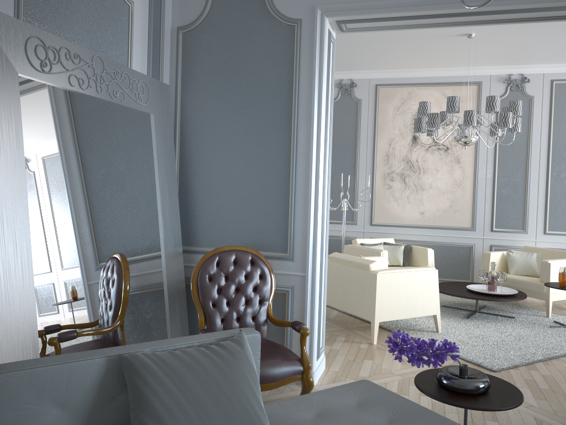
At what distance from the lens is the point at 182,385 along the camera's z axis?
1365mm

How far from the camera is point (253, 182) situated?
3.01m

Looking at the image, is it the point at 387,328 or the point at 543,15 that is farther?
the point at 387,328

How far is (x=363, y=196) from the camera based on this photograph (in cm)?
594

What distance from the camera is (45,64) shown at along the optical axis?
2.04 metres

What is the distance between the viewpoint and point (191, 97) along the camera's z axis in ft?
10.2

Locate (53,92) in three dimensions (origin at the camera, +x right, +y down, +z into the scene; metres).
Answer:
(-0.98, -0.48, 2.09)

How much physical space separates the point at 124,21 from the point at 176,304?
64.0 inches

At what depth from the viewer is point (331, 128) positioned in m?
3.12

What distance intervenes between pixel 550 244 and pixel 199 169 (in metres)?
4.68

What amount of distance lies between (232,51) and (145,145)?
0.82m

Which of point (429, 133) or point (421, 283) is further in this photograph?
point (429, 133)

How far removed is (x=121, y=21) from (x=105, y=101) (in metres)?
0.51

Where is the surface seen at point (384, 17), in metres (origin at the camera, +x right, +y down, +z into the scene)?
(0.60, -1.08, 2.86)

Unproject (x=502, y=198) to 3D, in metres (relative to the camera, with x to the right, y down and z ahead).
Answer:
(2.68, -0.07, 5.99)

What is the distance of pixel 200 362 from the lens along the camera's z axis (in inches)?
56.5

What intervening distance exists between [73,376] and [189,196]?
1.87m

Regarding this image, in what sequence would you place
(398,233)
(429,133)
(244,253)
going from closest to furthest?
(244,253) → (429,133) → (398,233)

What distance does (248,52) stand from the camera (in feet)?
9.87

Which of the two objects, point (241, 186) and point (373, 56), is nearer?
point (241, 186)

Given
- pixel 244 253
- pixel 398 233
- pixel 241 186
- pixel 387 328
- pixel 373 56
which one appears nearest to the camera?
pixel 244 253

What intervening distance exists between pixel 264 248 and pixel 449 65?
413 cm

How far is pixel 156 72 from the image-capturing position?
2988 millimetres
